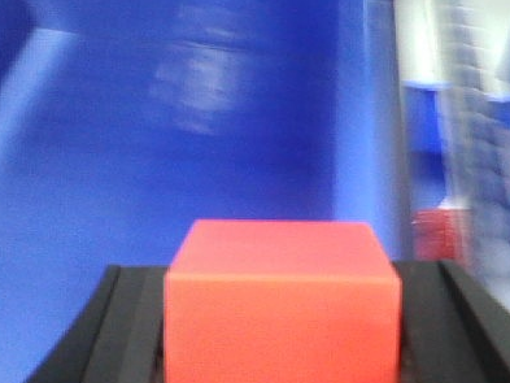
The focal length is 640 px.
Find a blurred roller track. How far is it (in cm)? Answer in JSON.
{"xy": [471, 140], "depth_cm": 57.7}
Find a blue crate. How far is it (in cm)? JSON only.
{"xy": [122, 140], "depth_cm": 54.4}
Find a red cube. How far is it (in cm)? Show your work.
Position in the image: (283, 362)
Endpoints: (164, 342), (399, 342)
Apparent size = 399 - 164 = 235 px
Physical size ~ 3.3 cm
Depth = focal length * physical size / apparent size = 640 * 3.3 / 235 = 9.0 cm
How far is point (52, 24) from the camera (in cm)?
64.4
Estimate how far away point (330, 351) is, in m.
0.091
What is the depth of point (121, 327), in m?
0.094
